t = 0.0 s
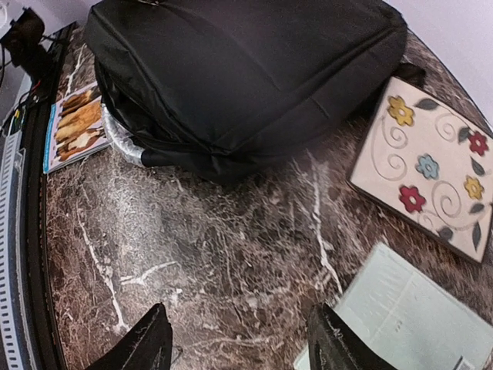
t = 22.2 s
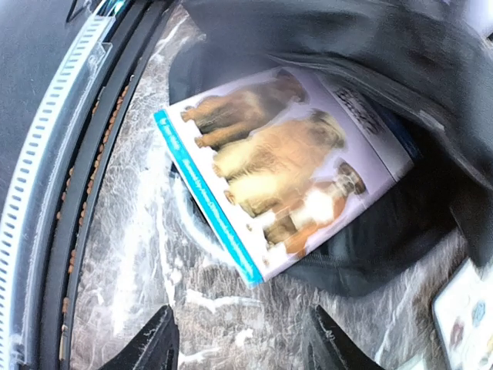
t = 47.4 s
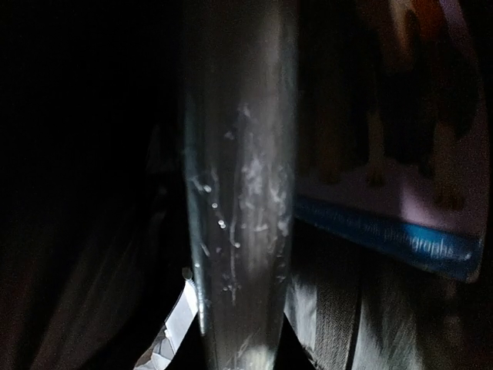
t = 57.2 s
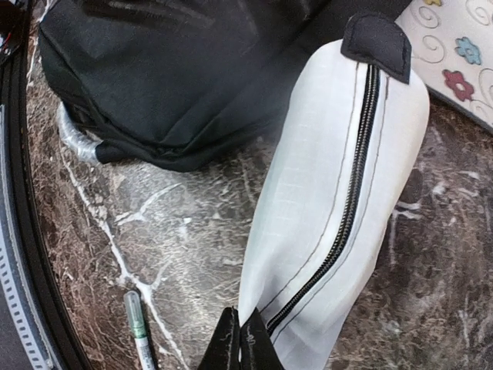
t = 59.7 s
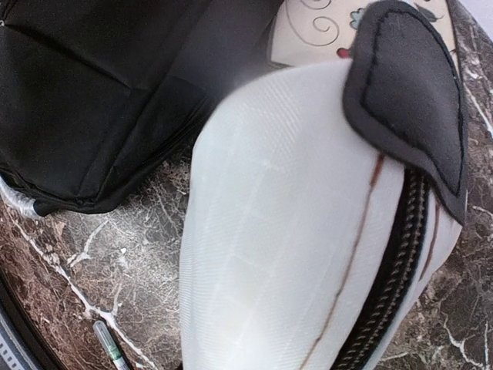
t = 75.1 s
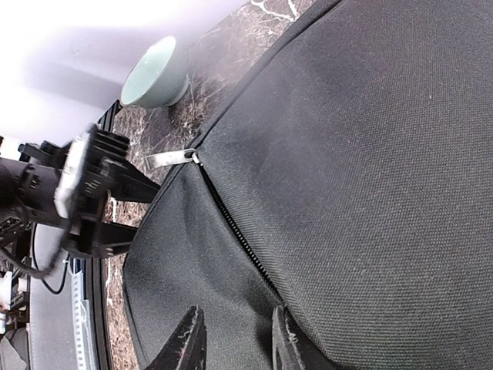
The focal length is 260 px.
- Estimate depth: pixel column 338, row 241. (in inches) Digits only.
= 3.4
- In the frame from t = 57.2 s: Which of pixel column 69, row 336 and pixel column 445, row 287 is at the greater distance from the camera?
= pixel column 69, row 336
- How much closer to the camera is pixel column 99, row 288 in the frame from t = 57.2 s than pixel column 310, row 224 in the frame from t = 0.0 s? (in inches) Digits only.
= 2.1
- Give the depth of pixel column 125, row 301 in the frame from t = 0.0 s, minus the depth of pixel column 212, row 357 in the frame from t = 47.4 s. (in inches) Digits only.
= 7.6
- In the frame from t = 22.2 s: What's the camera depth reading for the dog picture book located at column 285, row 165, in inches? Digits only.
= 8.0
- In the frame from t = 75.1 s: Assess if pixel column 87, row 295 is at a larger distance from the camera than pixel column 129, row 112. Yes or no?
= no
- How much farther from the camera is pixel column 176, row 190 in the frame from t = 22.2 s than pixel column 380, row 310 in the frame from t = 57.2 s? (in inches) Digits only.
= 3.0
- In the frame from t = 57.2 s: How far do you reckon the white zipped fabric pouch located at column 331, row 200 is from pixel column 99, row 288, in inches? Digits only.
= 9.0
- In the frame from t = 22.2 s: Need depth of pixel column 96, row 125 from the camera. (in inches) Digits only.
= 10.1
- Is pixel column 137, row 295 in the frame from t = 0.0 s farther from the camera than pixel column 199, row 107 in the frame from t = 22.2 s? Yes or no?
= yes
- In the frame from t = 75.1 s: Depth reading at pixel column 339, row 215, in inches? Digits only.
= 3.6
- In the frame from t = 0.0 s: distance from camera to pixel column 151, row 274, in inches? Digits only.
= 10.3
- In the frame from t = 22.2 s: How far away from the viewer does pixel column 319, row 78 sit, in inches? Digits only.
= 9.3
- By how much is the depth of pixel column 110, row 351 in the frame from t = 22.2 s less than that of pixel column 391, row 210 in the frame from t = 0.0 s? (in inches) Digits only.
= 2.0
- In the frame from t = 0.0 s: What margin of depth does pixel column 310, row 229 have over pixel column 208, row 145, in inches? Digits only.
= 1.4
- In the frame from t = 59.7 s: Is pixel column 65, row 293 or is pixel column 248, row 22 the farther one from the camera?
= pixel column 65, row 293
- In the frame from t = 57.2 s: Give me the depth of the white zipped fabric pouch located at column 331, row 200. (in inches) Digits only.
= 3.5
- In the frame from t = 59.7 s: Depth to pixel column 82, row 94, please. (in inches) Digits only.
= 6.5
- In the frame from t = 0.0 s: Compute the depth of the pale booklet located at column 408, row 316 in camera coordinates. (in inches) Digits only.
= 8.0
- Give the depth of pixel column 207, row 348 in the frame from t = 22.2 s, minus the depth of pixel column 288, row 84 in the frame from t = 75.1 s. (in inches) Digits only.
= 3.4
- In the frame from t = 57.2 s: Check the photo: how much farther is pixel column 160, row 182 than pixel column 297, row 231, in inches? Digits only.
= 5.1
